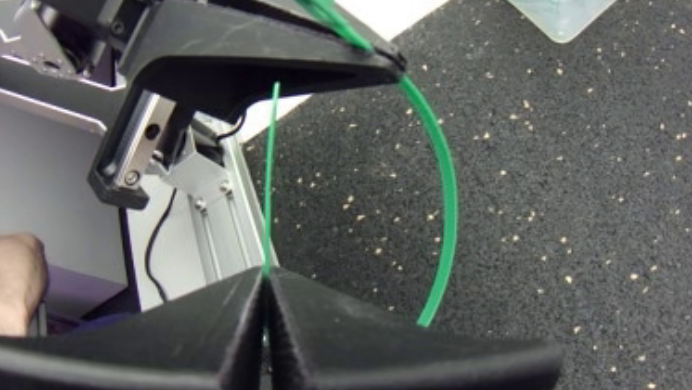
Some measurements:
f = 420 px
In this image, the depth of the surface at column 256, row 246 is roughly 43 cm.
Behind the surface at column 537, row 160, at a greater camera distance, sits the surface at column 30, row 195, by 99 cm.
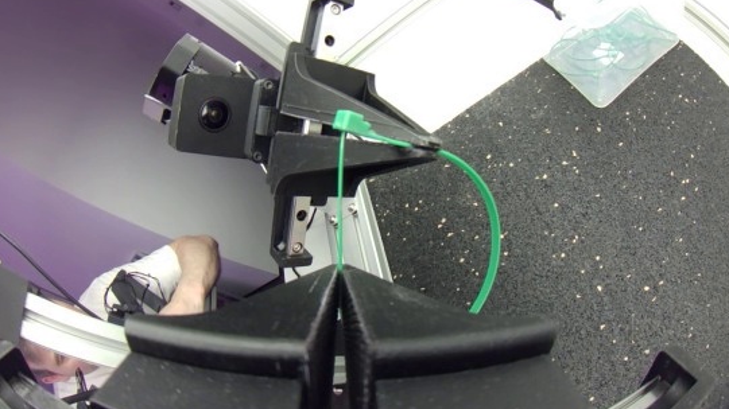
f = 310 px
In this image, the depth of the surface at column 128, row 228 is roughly 113 cm.
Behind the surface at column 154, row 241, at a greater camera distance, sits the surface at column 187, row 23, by 85 cm.
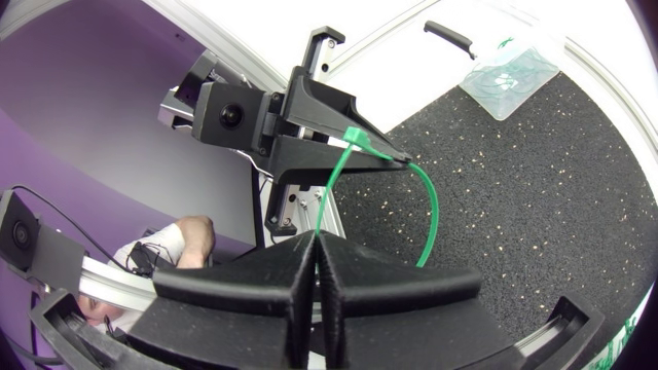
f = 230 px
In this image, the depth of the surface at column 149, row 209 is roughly 116 cm.
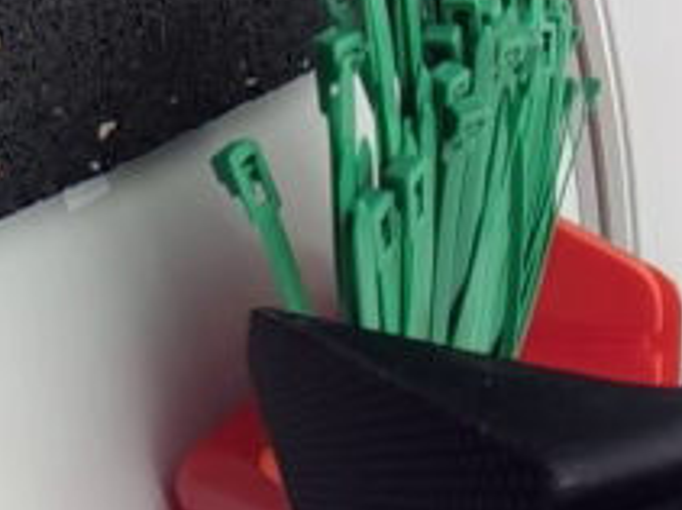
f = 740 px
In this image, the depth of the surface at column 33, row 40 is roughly 16 cm.
